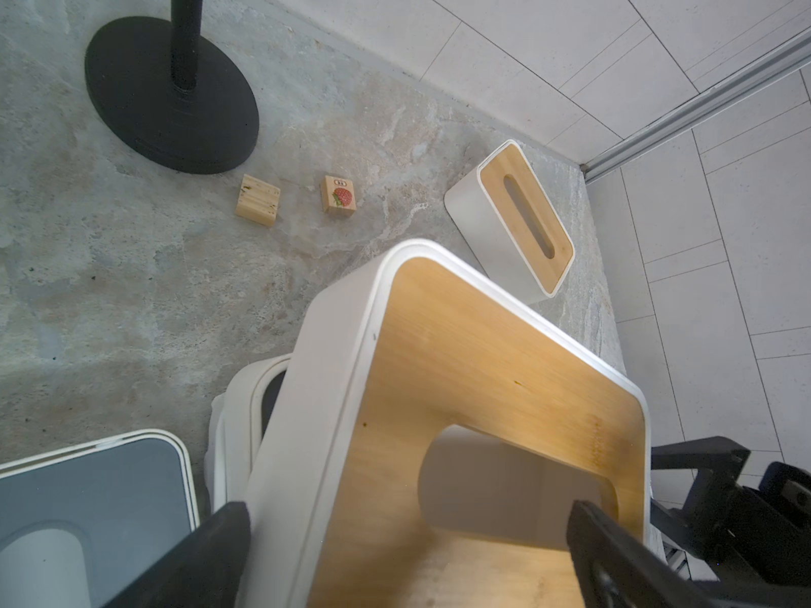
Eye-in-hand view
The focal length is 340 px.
If the gripper moved left, as seen from its wrist camera, would that carry it toward the plain wooden block at (258, 201)?
(1) no
(2) yes
=> 2
Which half, top or bottom, does the round black stand at (170, 93) occupy after the frame is given a three-quarter turn anticlockwise?
(1) bottom
(2) top
=> 2
If a pan meant to centre the round black stand at (170, 93) went the wrong way, which edge of the view would the round black stand at (170, 93) drift toward, right or left?
(1) right
(2) left
=> 2
If this image were projected onto a see-through screen, is the plain wooden block at (258, 201) on the left or right for viewers on the projector's side?
(1) left
(2) right
=> 1
